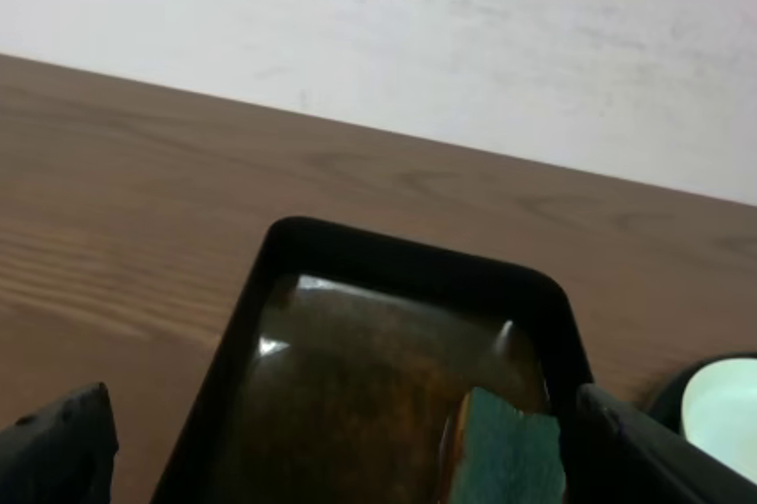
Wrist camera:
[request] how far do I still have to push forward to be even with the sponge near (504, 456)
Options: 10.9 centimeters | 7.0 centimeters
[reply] 10.9 centimeters
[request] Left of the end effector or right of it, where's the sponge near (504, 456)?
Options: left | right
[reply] right
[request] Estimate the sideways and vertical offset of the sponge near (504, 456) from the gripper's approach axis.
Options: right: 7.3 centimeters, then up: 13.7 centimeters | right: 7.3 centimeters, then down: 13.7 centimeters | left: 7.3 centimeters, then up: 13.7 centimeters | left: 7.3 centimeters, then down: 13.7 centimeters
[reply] right: 7.3 centimeters, then down: 13.7 centimeters
